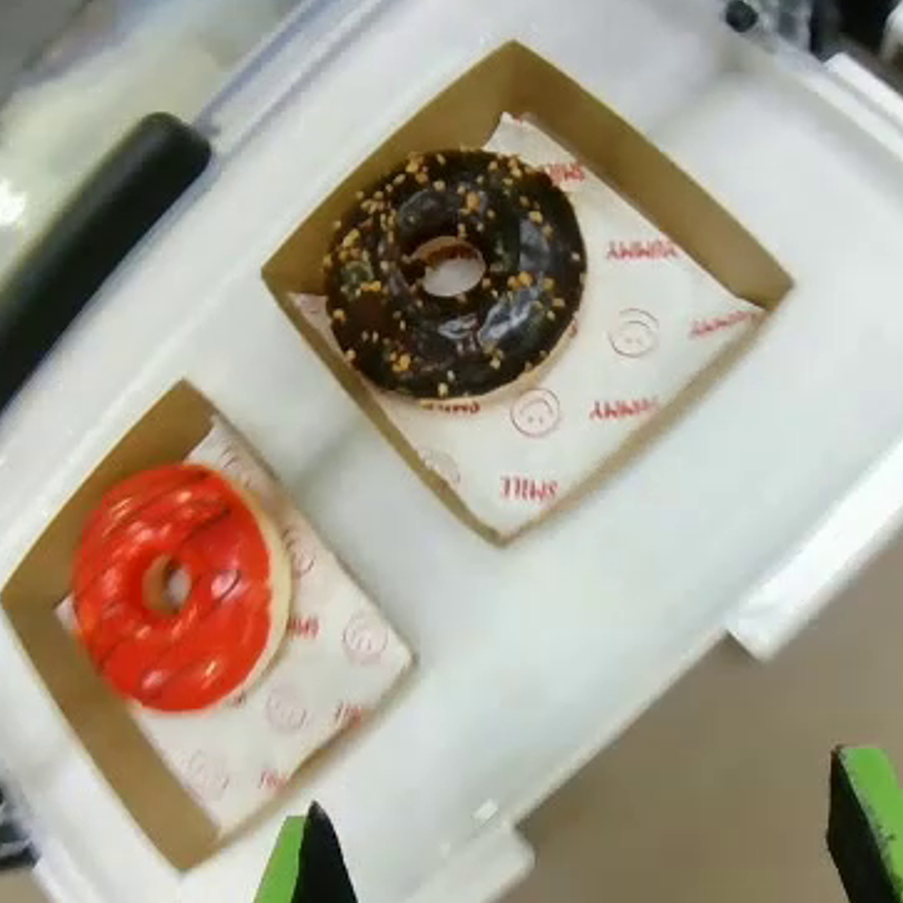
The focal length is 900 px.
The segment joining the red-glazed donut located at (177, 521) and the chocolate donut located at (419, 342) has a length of 10.7 centimeters.
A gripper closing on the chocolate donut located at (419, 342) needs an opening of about 8.9 centimeters.
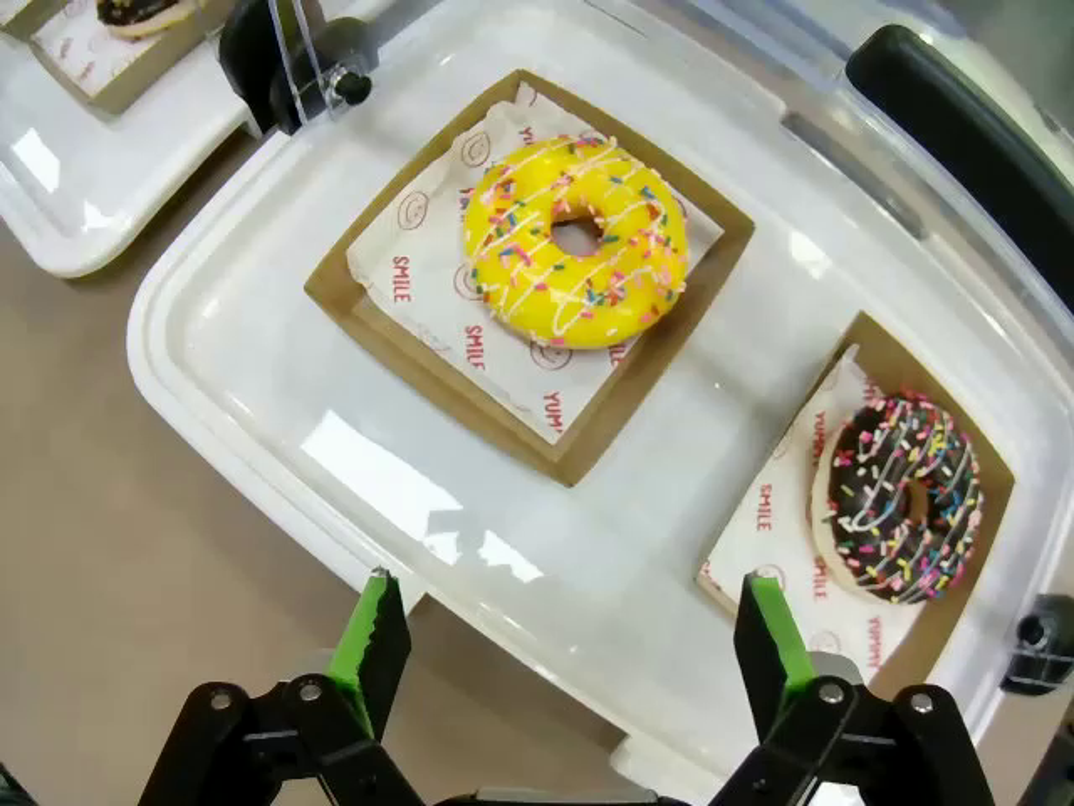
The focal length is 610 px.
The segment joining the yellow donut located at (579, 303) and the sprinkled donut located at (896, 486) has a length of 15.2 centimeters.
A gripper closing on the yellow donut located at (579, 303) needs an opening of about 8.9 centimeters.
